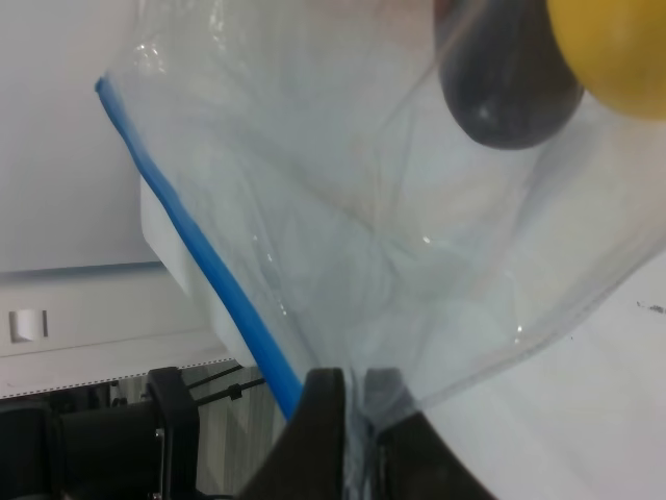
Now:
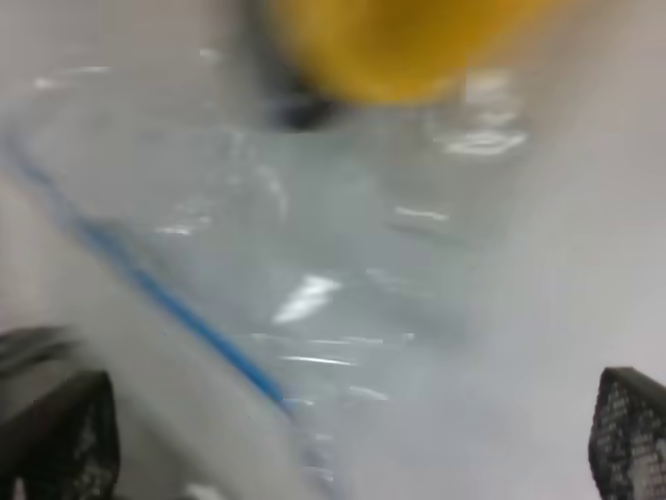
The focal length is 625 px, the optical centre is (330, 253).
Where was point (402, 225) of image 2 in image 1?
[653, 305]
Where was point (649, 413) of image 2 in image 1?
on the gripper
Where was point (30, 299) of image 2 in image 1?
[225, 336]
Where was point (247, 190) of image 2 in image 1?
[463, 251]
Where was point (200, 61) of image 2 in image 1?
[429, 124]
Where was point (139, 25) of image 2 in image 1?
[371, 89]
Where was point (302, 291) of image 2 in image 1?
[515, 363]
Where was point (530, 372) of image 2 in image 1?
out of view
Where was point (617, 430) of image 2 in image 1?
on the gripper
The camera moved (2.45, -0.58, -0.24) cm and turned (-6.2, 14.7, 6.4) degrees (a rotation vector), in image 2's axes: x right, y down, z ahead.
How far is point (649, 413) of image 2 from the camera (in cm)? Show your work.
Match in image 1: it moves with the camera, so can't triangulate
Estimated depth ≈ 9.9 cm
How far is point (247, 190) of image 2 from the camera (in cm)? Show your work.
Match in image 1: (463, 251)
Lens distortion: small
With the camera's turn undone = (463, 251) rotated by (6.2, -14.7, -6.4) degrees = (296, 178)
Shift in x = 296 − 247 = 49 px
Pixels from centre = 296 − 330 = -34 px
Depth = (focal length × move right − pixels from centre × move ahead) / shift = (625 × 2.45 − (-34) × (-0.24)) / 49 = (1531.25 − 8.16) / 49 = 1523.09 / 49 = 31.1 cm
